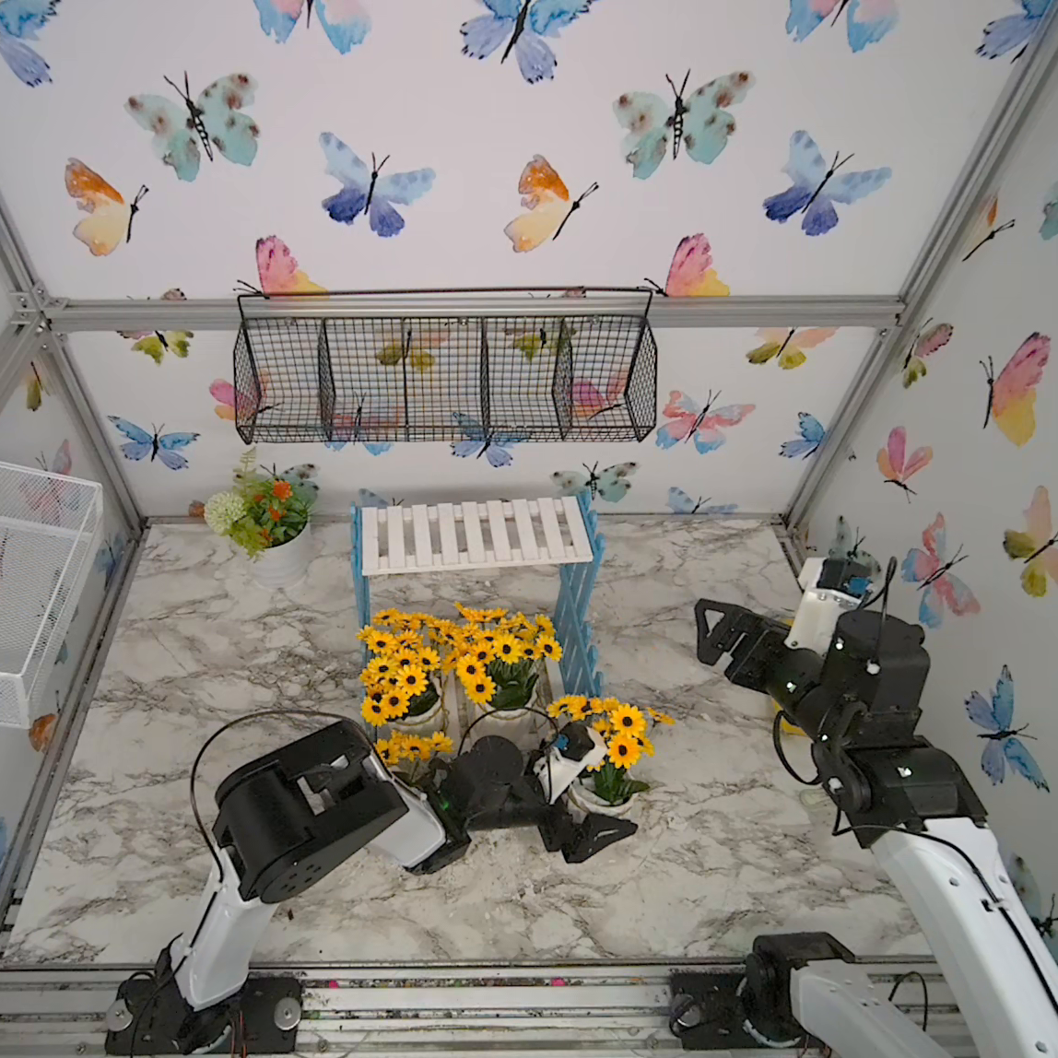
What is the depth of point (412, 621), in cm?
88.4
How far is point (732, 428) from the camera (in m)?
1.137
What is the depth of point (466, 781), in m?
0.704
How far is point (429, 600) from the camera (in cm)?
112.5
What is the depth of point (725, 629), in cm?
65.9
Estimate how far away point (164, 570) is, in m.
1.168
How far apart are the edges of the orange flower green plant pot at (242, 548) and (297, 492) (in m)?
0.114
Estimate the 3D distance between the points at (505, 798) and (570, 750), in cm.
8.6
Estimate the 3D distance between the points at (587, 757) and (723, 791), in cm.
28.5
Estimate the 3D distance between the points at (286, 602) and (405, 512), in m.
0.349
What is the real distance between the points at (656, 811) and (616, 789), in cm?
13.4
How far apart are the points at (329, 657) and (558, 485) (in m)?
0.503
